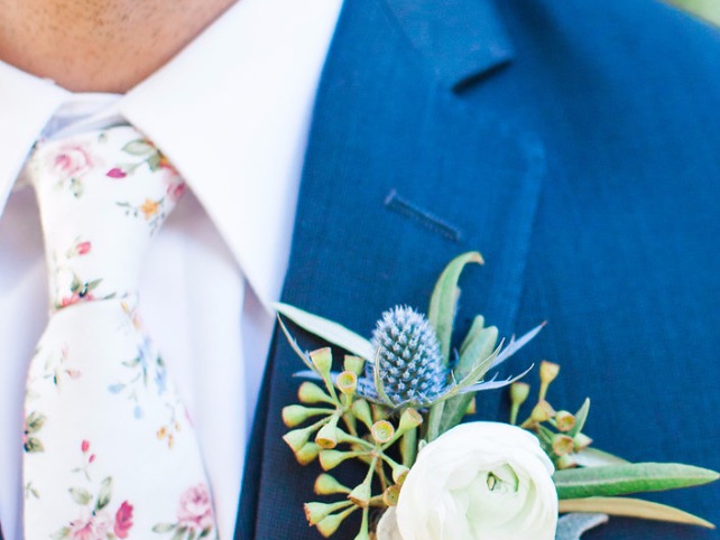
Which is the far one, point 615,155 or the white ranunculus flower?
point 615,155
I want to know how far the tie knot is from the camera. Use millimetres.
503
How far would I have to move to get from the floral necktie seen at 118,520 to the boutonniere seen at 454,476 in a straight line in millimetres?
95
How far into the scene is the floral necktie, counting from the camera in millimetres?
490
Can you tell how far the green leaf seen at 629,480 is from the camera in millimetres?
468
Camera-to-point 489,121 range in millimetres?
538
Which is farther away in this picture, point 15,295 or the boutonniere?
point 15,295
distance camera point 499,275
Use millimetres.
509
